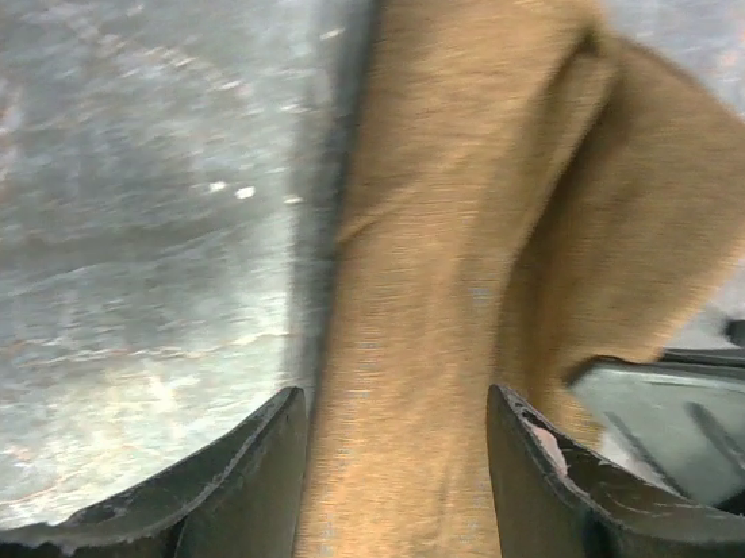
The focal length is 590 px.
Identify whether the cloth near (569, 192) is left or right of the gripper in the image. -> Right, as far as I can tell.
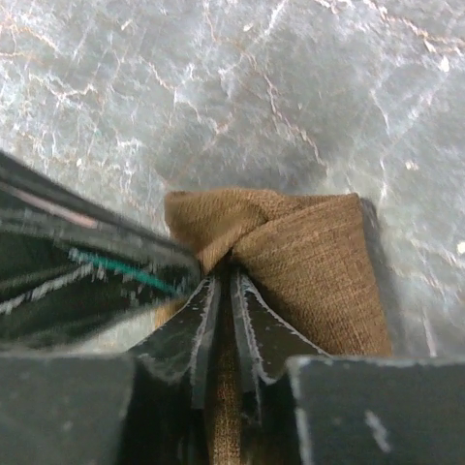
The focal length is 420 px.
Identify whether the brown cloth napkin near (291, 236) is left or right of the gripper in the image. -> Right, as far as I can tell.
